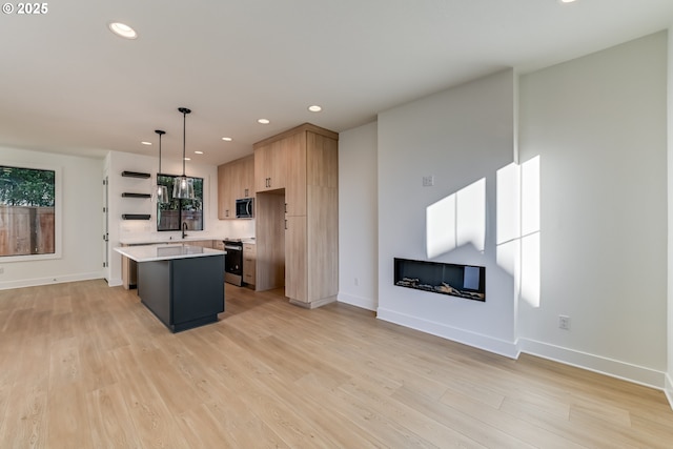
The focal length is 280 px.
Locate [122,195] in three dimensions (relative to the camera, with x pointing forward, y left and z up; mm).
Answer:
(5641, 4381, 603)

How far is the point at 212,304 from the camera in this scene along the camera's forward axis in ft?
11.6

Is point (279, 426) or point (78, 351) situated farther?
point (78, 351)

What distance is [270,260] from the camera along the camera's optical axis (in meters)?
5.29

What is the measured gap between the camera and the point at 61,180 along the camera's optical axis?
18.7 feet

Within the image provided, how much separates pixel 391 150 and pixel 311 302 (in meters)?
2.44

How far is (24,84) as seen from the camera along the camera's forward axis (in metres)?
2.77

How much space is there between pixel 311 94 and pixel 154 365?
3124 mm

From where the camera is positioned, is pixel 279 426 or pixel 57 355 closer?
pixel 279 426

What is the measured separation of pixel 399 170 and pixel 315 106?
1.31 meters

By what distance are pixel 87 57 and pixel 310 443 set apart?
134 inches

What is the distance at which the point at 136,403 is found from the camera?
197 cm

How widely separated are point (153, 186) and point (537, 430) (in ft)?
23.6

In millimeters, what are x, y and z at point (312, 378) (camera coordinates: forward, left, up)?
(2309, 198, -1286)

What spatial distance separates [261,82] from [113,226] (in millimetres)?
4856

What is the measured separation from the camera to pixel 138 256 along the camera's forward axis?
314 cm

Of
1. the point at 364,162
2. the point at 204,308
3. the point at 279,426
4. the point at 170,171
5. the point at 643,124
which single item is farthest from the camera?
the point at 170,171

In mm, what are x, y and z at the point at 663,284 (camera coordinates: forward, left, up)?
(2145, -2541, -467)

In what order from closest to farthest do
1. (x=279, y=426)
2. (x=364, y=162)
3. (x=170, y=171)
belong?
(x=279, y=426) → (x=364, y=162) → (x=170, y=171)

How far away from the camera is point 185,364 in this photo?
252cm

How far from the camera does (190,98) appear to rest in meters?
3.14

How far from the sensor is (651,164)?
2182mm
